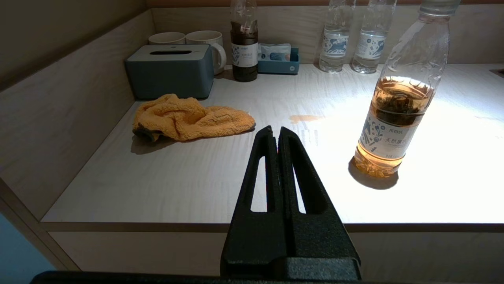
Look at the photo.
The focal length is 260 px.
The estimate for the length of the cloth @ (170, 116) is 19.7 centimetres.
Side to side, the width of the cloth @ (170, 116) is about 7.1 centimetres.
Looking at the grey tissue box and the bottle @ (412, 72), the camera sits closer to the bottle.
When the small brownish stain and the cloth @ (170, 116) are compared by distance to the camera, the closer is the cloth.
